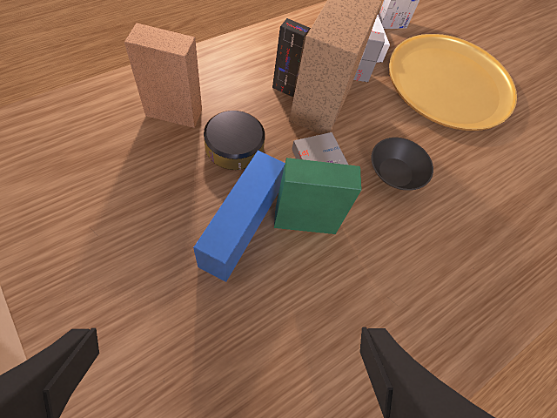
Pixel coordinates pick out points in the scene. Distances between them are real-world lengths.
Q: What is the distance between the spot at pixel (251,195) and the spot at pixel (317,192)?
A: approximately 80 mm
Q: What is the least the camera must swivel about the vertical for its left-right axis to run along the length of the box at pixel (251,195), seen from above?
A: approximately 64°
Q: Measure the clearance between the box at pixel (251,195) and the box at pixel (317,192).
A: approximately 7 mm
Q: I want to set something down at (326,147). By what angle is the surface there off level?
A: approximately 0°
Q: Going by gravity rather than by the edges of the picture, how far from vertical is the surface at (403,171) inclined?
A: approximately 90°
